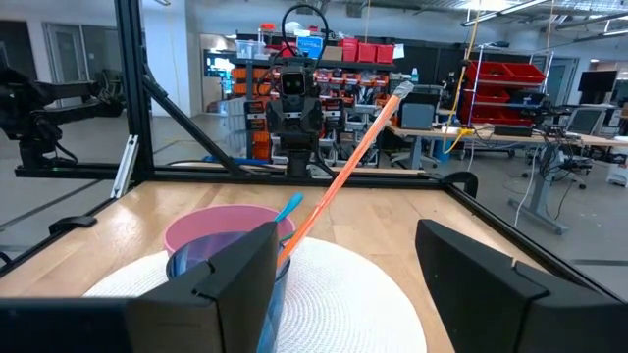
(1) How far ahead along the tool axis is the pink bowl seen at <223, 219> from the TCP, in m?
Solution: 0.286 m.
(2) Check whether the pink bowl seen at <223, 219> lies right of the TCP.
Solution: No.
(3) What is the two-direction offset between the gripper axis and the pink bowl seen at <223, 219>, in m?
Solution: Left: 0.135 m and down: 0.146 m.
